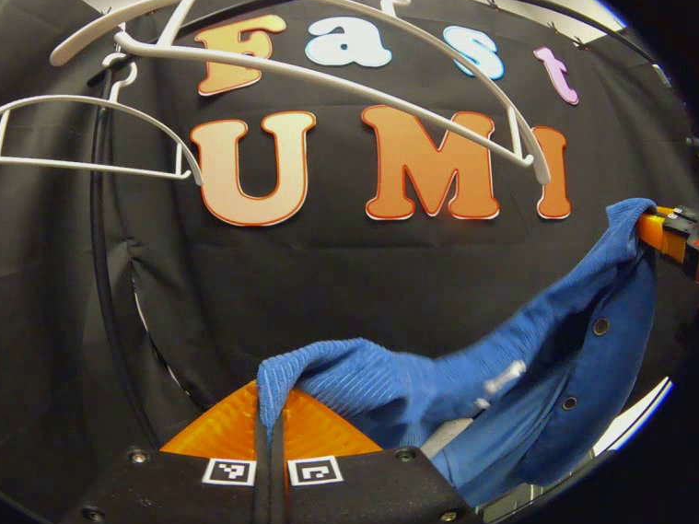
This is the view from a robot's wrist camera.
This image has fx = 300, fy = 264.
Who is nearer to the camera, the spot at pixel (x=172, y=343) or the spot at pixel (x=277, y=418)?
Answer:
the spot at pixel (x=277, y=418)
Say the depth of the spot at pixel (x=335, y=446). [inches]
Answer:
about 3.5 inches
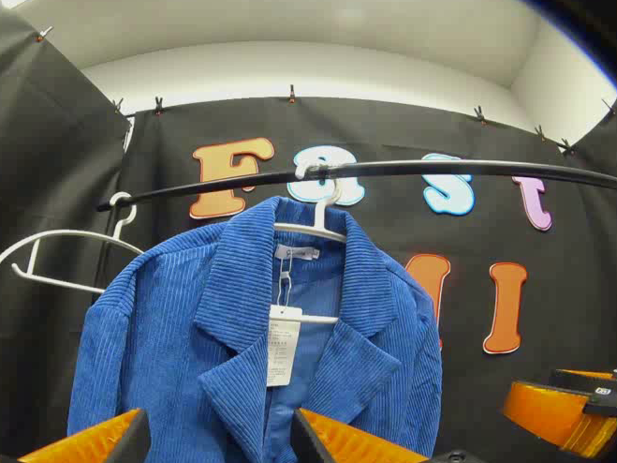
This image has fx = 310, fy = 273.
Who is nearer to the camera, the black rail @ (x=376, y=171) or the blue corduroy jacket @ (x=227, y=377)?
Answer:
the blue corduroy jacket
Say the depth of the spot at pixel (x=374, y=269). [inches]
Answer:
about 12.0 inches
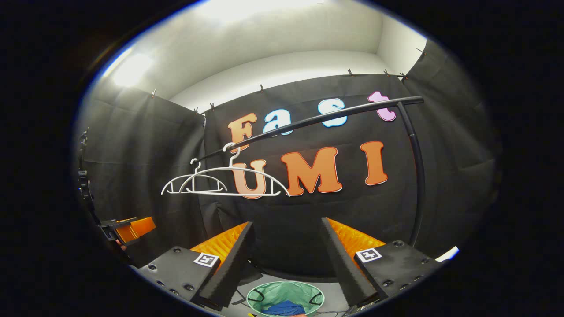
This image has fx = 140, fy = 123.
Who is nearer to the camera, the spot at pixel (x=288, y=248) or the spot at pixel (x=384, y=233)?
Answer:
the spot at pixel (x=384, y=233)
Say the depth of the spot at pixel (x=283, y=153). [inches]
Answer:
about 37.3 inches
